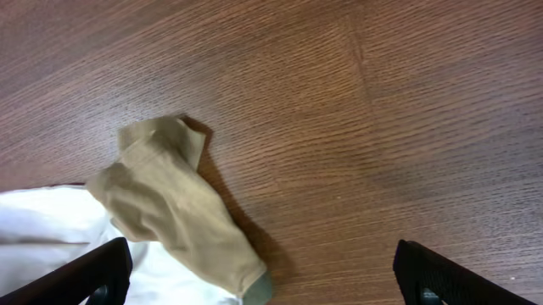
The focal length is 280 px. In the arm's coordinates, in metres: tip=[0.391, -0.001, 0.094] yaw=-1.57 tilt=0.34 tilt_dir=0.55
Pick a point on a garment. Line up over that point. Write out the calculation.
Garment: pixel (163, 203)
Spot straight below the gripper: (296, 180)
Error right in the picture ≈ -0.098 m
Error up in the picture ≈ -0.020 m
Picture right, in the arm's axes = (cos(yaw), sin(yaw)) = (cos(-1.57), sin(-1.57)) = (0.001, -1.000)
Picture up, in the arm's axes = (-sin(yaw), cos(yaw)) = (1.000, 0.001)
Move = error right · picture right + error up · picture up = -0.098 · (0.001, -1.000) + (-0.020) · (1.000, 0.001) = (-0.020, 0.098) m
Target = tip + move = (0.391, -0.001) + (-0.020, 0.098) = (0.371, 0.097) m
Distance to move = √((-0.020)² + 0.098²) = 0.100 m
Lined up already (within 0.02 m)? 0.100 ≥ 0.02, so no
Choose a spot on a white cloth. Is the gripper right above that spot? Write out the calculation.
White cloth: pixel (55, 224)
Spot straight below the gripper: (296, 180)
Error right in the picture ≈ -0.218 m
Error up in the picture ≈ -0.054 m
Picture right, in the arm's axes = (cos(yaw), sin(yaw)) = (cos(-1.57), sin(-1.57)) = (0.001, -1.000)
Picture up, in the arm's axes = (-sin(yaw), cos(yaw)) = (1.000, 0.001)
Move = error right · picture right + error up · picture up = -0.218 · (0.001, -1.000) + (-0.054) · (1.000, 0.001) = (-0.054, 0.218) m
Target = tip + move = (0.391, -0.001) + (-0.054, 0.218) = (0.337, 0.217) m
Distance to move = √((-0.054)² + 0.218²) = 0.225 m
Lined up (within 0.02 m)? 0.225 ≥ 0.02, so no
